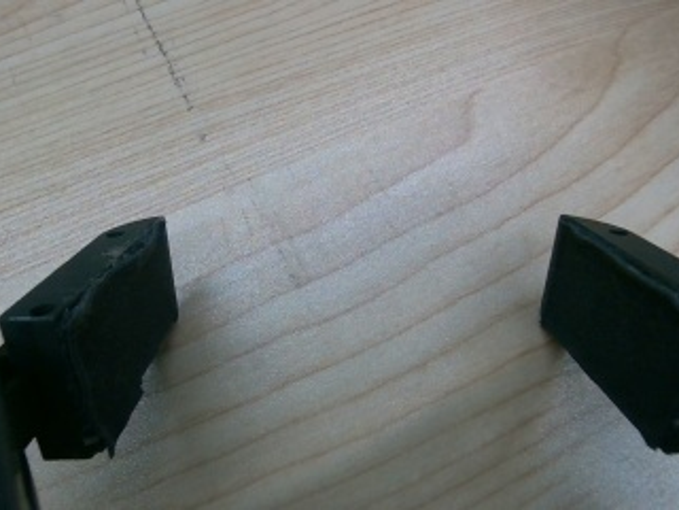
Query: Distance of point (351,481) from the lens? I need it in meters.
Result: Its depth is about 0.087 meters.
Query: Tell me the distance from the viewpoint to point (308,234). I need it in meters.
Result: It's about 0.107 meters away.
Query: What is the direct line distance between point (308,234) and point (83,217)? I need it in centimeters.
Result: That's roughly 5.3 centimeters.
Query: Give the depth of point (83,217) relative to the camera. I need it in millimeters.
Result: 106 millimeters or so.
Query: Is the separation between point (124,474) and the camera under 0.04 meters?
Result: no
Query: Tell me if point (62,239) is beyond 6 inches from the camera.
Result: no
